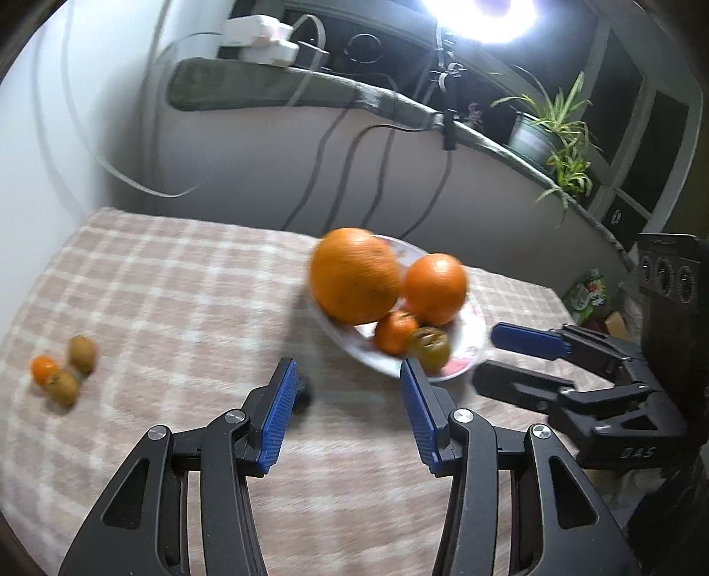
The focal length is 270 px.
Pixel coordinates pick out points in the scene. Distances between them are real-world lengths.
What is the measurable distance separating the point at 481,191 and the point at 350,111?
282mm

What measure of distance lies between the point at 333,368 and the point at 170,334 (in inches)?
5.17

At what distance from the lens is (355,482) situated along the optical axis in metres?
0.142

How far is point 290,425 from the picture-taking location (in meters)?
0.162

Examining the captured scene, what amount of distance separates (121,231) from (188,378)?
0.693 feet

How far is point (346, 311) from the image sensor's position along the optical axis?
7.24 inches

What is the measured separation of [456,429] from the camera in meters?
0.070

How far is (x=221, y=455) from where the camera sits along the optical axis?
0.059m

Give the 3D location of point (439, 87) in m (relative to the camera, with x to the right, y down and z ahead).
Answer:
(0.151, -0.347, 0.342)

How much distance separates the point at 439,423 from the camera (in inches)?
2.84

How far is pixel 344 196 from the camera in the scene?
0.437 m

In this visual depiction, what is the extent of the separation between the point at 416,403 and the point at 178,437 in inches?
3.18

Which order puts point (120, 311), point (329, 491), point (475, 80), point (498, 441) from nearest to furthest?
1. point (498, 441)
2. point (329, 491)
3. point (120, 311)
4. point (475, 80)

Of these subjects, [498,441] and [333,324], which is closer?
[498,441]

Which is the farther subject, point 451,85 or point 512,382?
point 451,85

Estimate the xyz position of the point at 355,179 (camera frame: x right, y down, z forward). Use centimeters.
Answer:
(0.9, -18.8, 41.7)

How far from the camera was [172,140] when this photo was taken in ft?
1.035
